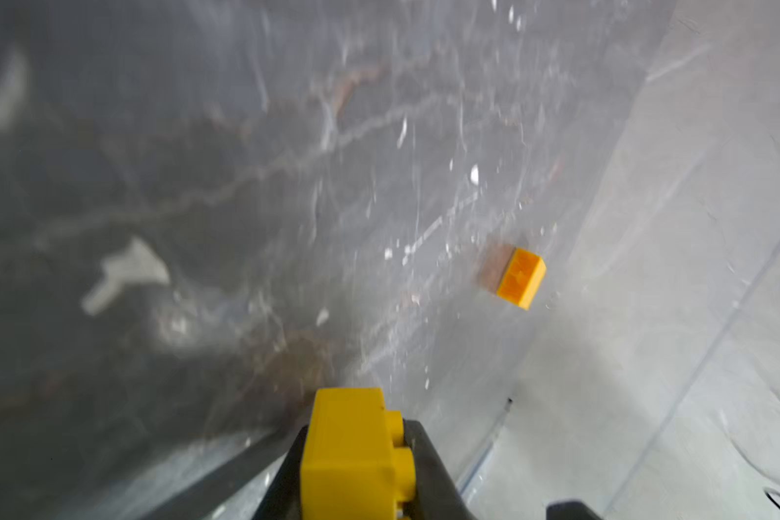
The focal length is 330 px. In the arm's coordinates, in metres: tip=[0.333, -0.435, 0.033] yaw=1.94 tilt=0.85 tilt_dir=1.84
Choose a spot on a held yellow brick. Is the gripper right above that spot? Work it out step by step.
Held yellow brick: at (355, 476)
Spot straight below the gripper: (325, 413)
Gap right in the image ≈ -0.016 m, after correcting for the viewing angle (in raw pixels, the point is right of the landing spot)
Gap up in the image ≈ 0.027 m, after correcting for the viewing angle (in raw pixels, the point is below the landing spot)
Image right, in the arm's axes = (cos(yaw), sin(yaw)) = (cos(1.94), sin(1.94)) = (-0.361, 0.933)
Image up, in the arm's axes = (-sin(yaw), cos(yaw)) = (-0.933, -0.361)
Move = gap right × image right + gap up × image up = -0.016 × (-0.361, 0.933) + 0.027 × (-0.933, -0.361) = (-0.019, -0.025) m
Target = tip + move = (0.333, -0.435) + (-0.019, -0.025) = (0.314, -0.460) m
Distance to move = √((-0.019)² + (-0.025)²) = 0.031 m
Lined up (within 0.02 m)? 0.031 ≥ 0.02, so no
